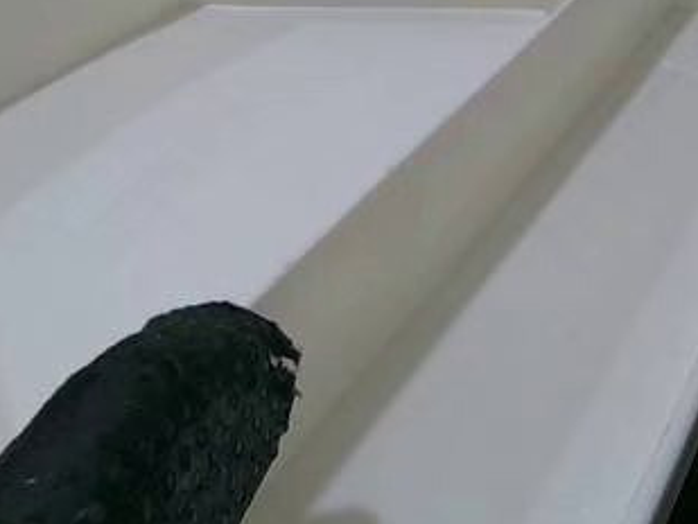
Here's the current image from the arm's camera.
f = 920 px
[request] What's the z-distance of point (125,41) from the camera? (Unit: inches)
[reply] approximately 10.0 inches
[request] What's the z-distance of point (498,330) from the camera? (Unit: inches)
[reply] approximately 6.3 inches
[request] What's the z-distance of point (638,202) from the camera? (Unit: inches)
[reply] approximately 7.3 inches
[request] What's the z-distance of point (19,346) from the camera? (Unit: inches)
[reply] approximately 6.3 inches
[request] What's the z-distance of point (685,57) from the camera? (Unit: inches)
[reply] approximately 9.0 inches
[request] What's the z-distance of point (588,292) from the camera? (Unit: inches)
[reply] approximately 6.5 inches
